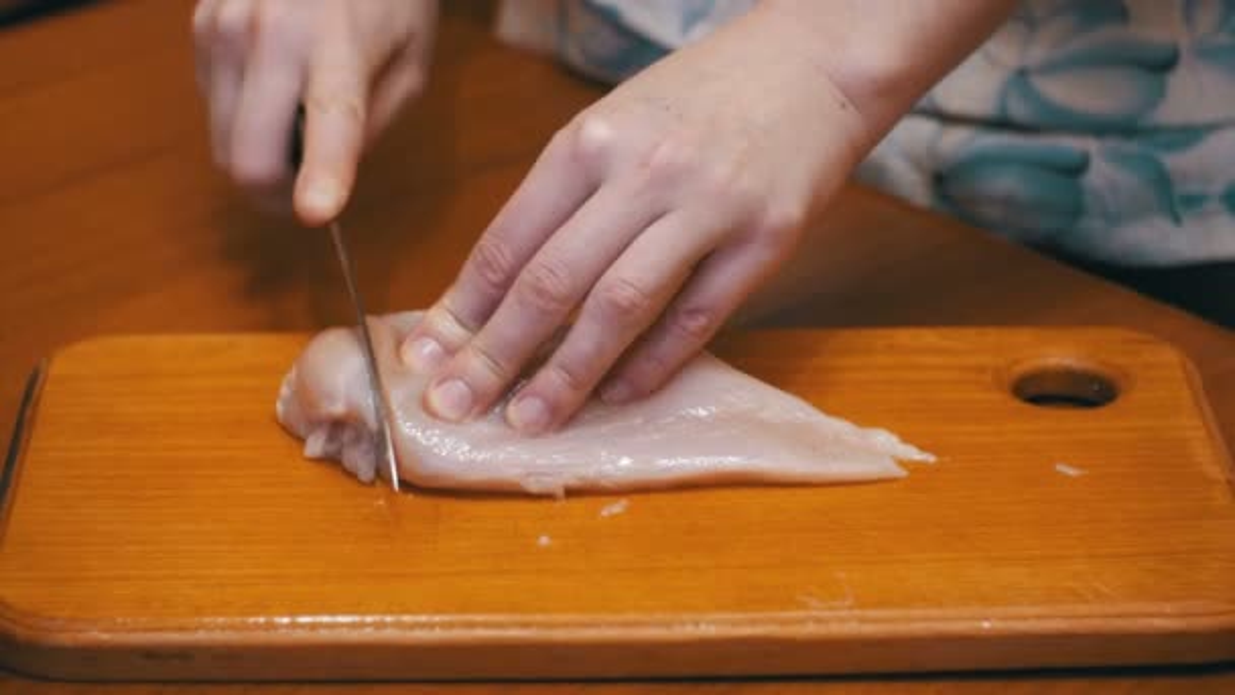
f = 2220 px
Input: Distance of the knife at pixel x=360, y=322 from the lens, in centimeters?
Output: 68.5 centimeters.
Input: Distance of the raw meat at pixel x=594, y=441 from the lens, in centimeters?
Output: 66.9 centimeters.
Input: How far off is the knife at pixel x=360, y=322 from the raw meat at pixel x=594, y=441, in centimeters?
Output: 8.3 centimeters.
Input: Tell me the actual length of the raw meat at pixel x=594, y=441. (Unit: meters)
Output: 0.197 meters.
